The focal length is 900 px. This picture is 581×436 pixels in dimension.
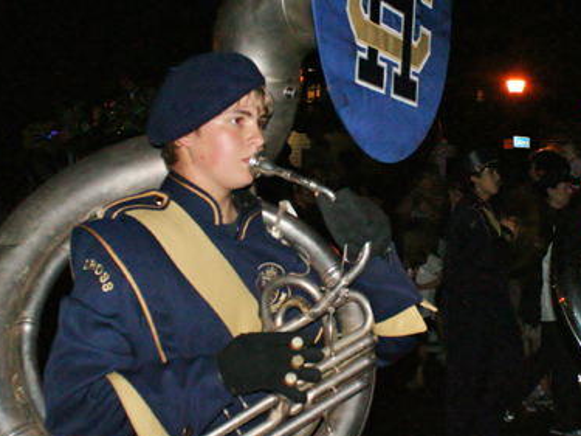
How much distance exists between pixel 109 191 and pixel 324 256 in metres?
0.58

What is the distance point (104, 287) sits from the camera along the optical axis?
6.84ft

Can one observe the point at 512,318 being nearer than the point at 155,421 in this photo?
No

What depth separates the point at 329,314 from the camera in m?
2.20

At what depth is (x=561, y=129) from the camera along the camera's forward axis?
18844 millimetres

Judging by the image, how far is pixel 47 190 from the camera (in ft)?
7.61

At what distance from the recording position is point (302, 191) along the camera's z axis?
839 centimetres

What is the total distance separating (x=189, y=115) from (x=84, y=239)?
374 mm

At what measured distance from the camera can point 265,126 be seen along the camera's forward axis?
2.41 m

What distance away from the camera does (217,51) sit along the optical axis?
2.38 meters

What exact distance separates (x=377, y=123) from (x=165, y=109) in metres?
0.53

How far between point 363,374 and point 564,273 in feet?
6.08

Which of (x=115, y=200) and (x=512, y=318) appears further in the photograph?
(x=512, y=318)

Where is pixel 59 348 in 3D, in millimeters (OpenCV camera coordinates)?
(-494, 280, 2045)

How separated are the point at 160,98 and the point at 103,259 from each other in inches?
16.6

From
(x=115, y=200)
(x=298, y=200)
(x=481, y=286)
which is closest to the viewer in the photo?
(x=115, y=200)

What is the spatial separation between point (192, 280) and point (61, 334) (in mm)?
316

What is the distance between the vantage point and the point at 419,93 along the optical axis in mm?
2530

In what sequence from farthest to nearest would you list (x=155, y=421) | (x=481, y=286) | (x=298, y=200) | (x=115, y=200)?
1. (x=298, y=200)
2. (x=481, y=286)
3. (x=115, y=200)
4. (x=155, y=421)

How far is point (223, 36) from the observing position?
2526 millimetres

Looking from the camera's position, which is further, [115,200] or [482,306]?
[482,306]

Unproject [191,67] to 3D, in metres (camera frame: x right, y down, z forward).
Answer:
(-0.24, -0.37, 2.22)

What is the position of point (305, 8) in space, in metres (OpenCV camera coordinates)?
(0.04, -0.55, 2.37)
